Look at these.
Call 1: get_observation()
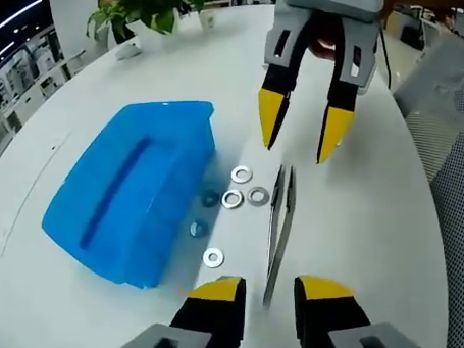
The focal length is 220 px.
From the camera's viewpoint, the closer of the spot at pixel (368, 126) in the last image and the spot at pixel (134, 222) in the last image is the spot at pixel (134, 222) in the last image.
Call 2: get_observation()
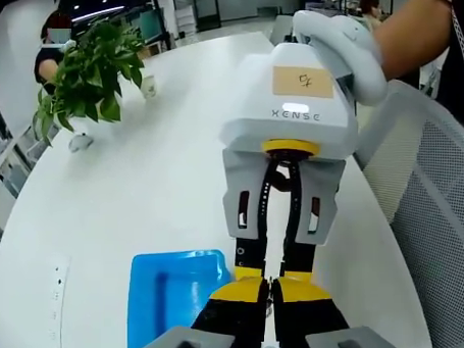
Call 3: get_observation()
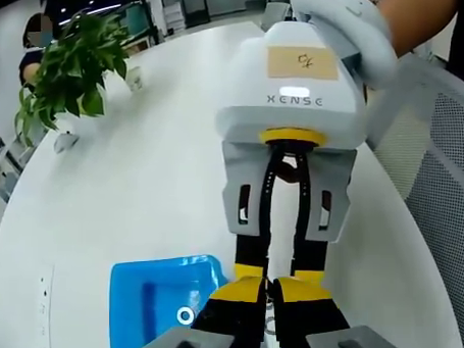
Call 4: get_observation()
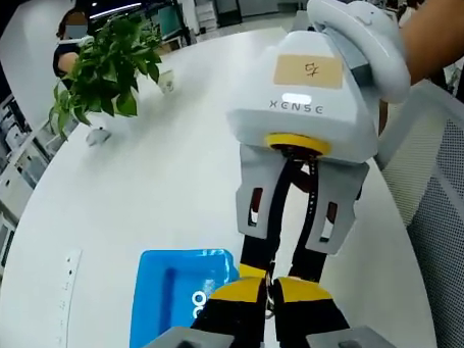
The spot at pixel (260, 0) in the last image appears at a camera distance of 437.5 centimeters.
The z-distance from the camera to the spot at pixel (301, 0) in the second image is 410.0 centimeters.
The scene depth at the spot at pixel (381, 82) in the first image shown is 29.3 centimeters.
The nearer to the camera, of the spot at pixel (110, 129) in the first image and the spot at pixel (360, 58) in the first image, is the spot at pixel (360, 58) in the first image.
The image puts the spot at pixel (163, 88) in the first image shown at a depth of 35.8 centimeters.
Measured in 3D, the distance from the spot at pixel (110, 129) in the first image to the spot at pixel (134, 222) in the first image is 10.4 centimeters.
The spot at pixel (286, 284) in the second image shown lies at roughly 10.0 centimeters from the camera.
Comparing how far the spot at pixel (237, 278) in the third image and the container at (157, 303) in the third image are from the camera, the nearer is the spot at pixel (237, 278) in the third image.
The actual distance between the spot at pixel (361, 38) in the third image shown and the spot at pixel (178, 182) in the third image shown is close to 29.7 centimeters.
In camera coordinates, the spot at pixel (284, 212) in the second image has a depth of 30.0 centimeters.
